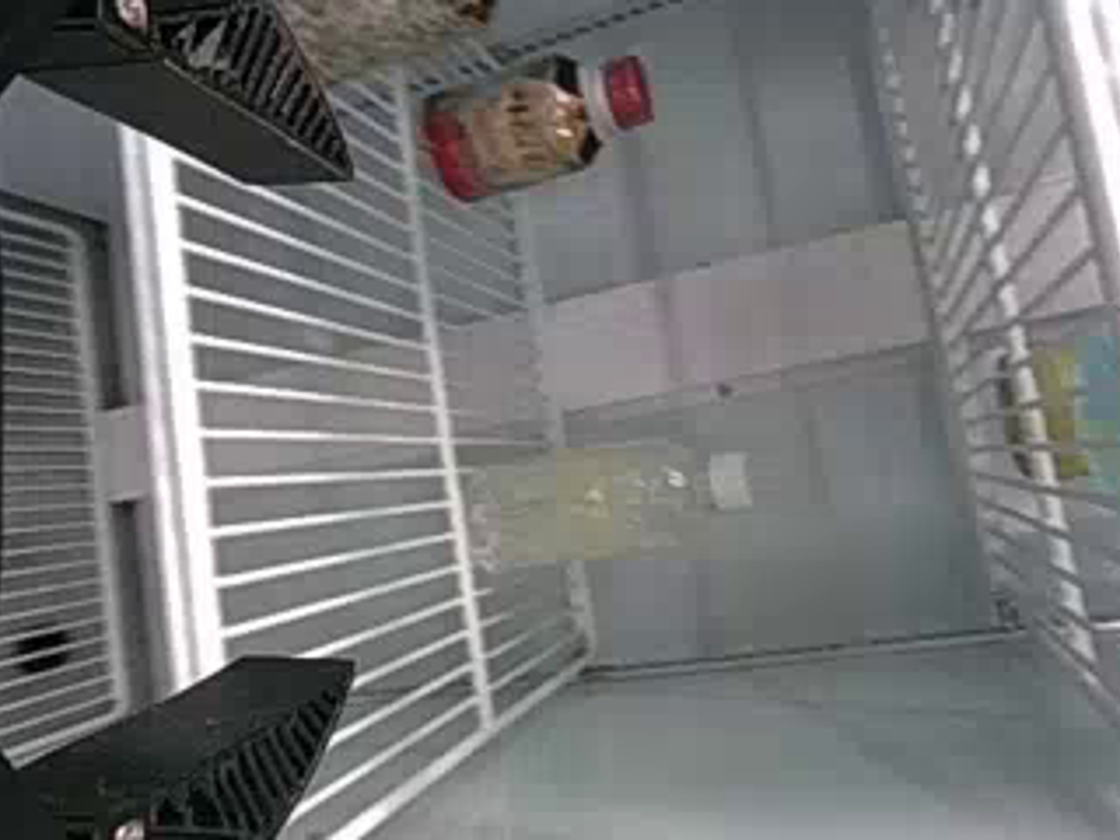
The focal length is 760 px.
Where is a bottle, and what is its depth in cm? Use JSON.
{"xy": [519, 131], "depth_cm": 41.7}
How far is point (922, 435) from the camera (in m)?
0.518
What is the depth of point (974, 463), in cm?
47.6
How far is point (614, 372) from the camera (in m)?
0.559
